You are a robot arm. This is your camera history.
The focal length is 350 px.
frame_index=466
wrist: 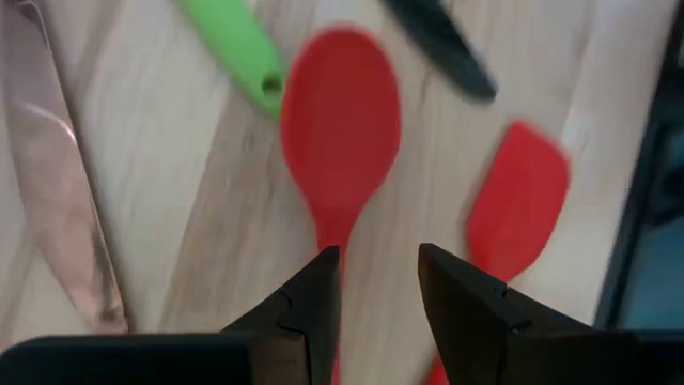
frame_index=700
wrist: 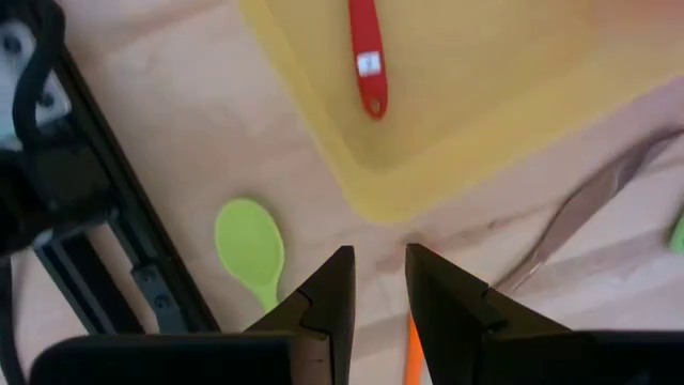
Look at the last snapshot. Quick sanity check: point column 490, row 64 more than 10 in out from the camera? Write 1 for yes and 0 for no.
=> 0
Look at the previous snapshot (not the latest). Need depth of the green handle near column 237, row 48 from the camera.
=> Looks like 4.4 in.
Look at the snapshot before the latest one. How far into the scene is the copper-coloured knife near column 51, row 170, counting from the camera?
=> 4.3 in, roughly.
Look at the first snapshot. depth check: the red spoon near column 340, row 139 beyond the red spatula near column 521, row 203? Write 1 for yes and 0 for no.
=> 0
